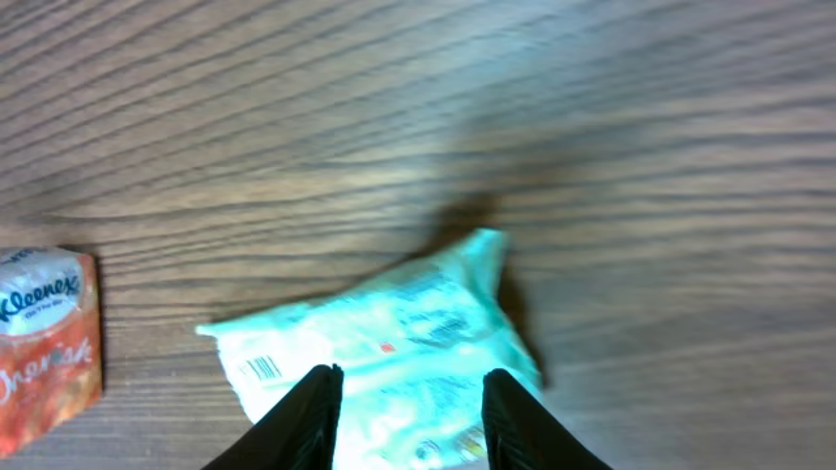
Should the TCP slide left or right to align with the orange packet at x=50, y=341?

left

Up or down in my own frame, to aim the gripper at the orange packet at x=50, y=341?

down

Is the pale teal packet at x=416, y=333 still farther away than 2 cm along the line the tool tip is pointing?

yes

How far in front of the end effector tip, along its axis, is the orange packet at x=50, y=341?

~2.6 in

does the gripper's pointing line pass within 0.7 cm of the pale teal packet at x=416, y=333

no

